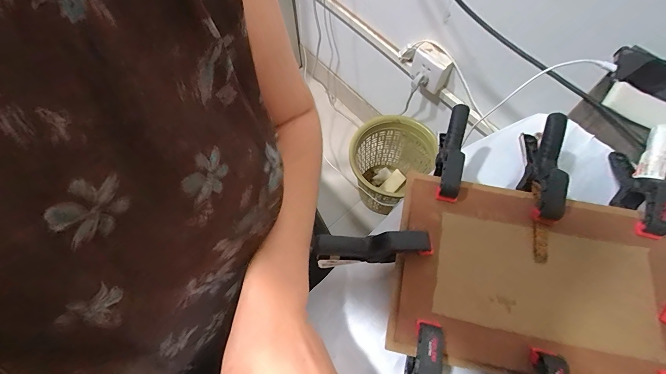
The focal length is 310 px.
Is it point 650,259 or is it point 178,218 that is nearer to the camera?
point 178,218

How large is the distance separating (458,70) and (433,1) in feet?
0.530

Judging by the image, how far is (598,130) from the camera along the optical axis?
0.394 metres

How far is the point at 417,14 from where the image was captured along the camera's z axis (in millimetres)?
739

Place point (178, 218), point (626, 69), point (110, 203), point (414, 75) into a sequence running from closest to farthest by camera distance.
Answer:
point (110, 203) < point (178, 218) < point (626, 69) < point (414, 75)

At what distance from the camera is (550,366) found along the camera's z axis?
24.2 cm

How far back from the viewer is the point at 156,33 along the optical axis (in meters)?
0.155

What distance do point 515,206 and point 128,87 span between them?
0.332 meters

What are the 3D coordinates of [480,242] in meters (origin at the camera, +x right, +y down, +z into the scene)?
(0.140, 0.053, 0.298)

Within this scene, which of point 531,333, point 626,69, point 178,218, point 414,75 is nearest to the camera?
point 178,218

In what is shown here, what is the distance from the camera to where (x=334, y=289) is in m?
0.348

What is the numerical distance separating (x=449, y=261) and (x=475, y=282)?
2.8 cm

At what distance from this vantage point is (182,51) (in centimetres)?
16.8

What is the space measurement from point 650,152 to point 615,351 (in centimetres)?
18.8

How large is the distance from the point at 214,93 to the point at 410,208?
0.219 meters

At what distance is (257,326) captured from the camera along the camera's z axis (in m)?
0.227

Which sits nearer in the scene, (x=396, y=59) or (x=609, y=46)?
(x=609, y=46)

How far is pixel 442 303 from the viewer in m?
0.277

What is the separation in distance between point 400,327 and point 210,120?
0.742 ft

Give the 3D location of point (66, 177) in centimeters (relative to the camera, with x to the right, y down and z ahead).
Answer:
(-11.8, -0.4, 13.8)

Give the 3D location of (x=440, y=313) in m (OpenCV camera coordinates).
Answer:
(0.095, 0.111, 0.275)

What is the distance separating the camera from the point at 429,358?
0.242 metres

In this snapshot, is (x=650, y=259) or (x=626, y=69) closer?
(x=650, y=259)
